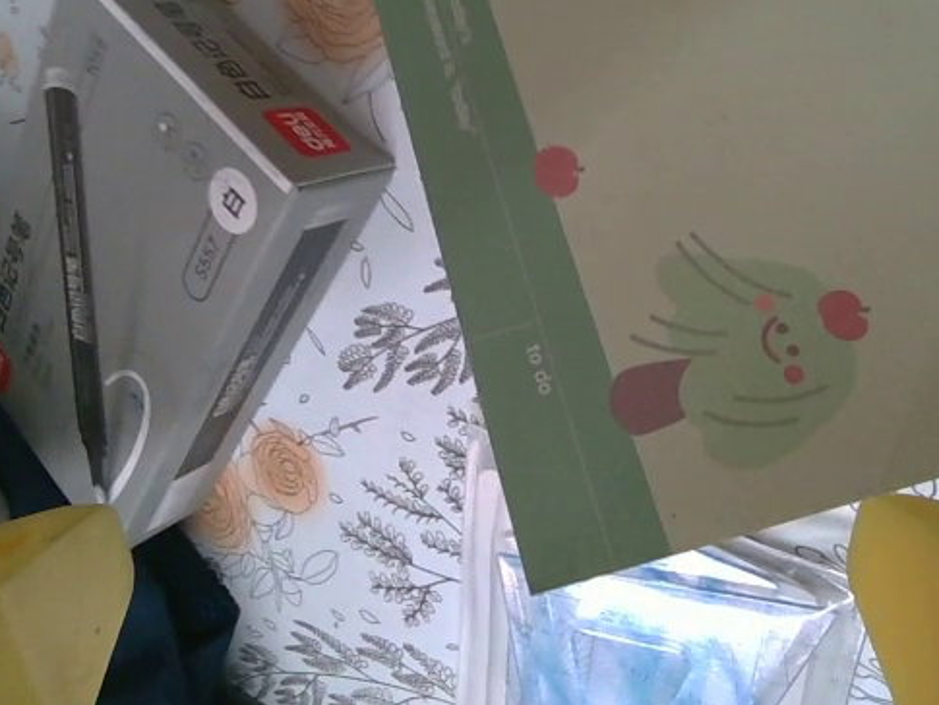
Centering the tool tip on the grey rectangular pen box at column 186, row 248 calls for a sideways translation of 6.7 cm to the left.
The scene depth at the grey rectangular pen box at column 186, row 248 is 17.1 cm.
